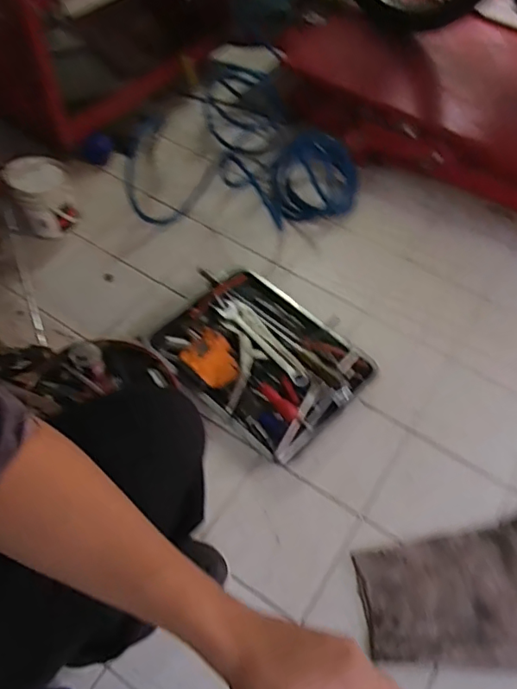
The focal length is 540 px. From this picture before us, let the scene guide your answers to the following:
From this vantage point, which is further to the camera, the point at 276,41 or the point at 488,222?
the point at 276,41

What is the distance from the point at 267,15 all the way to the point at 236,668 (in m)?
1.556

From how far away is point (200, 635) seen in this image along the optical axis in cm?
33.6

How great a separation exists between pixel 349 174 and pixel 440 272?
32.6cm

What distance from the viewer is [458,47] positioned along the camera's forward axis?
1.313 m

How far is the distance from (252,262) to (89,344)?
411mm

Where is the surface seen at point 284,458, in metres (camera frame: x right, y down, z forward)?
(0.044, 0.191, 0.887)

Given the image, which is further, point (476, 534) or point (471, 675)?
point (476, 534)

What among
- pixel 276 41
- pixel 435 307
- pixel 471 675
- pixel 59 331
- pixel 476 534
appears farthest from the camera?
pixel 276 41

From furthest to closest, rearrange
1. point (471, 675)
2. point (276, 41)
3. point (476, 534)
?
point (276, 41), point (476, 534), point (471, 675)

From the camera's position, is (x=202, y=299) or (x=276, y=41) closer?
(x=202, y=299)

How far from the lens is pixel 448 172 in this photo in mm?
1409

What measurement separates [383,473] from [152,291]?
58.7 centimetres

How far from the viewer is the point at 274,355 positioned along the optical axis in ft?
3.171

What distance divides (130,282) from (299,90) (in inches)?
28.24

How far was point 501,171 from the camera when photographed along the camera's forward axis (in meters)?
1.356

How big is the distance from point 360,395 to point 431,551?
0.941 feet

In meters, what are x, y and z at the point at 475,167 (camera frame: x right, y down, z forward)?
(0.556, -0.452, 1.383)

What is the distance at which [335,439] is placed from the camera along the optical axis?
92.7cm

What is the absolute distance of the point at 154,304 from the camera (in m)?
1.094

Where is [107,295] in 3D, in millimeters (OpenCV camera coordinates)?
(-313, -100, 1120)

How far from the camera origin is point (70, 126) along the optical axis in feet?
4.280

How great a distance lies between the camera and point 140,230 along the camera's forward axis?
4.000 ft
